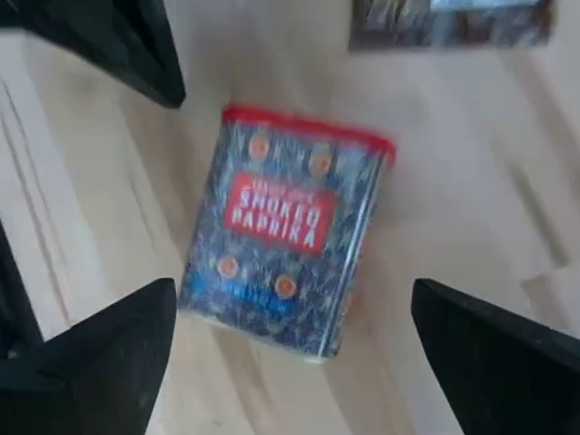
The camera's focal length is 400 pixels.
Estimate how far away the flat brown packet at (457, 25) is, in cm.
16.2
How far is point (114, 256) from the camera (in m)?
0.22
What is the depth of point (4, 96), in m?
0.24
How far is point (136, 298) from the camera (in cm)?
9.1
